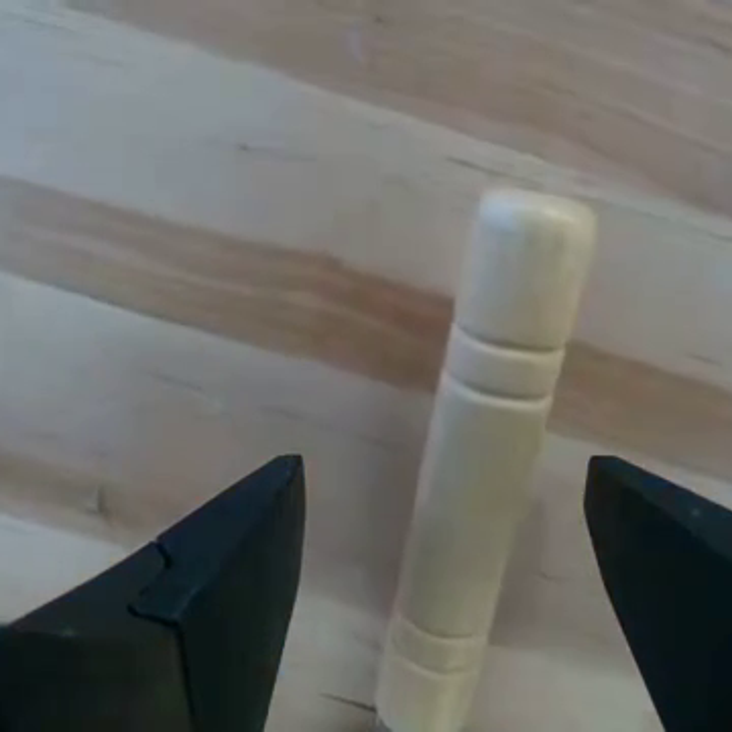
**Question:** How far left or right should I steer the arm to line up with the wooden handle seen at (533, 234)? [cm]
**Answer:** Close to 0.8cm to the right.

**Question:** vertical gripper-frame offset to the wooden handle? [cm]
**Answer:** Just 4.2cm up.

